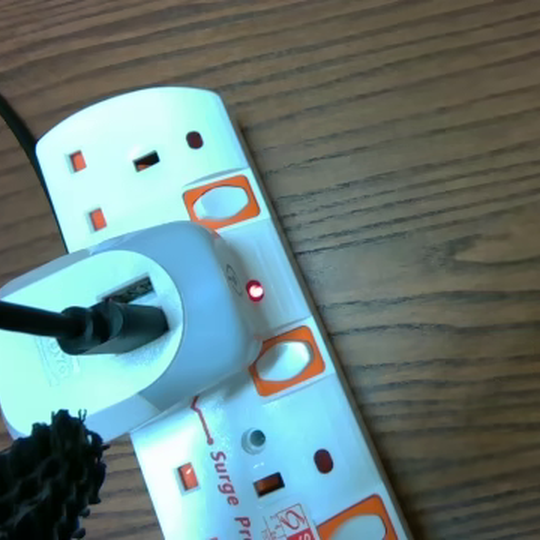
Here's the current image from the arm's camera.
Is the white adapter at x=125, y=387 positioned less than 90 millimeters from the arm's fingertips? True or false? True.
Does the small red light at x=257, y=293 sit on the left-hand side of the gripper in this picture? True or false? True.
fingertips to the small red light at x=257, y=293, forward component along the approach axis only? 63 millimeters along the approach axis.
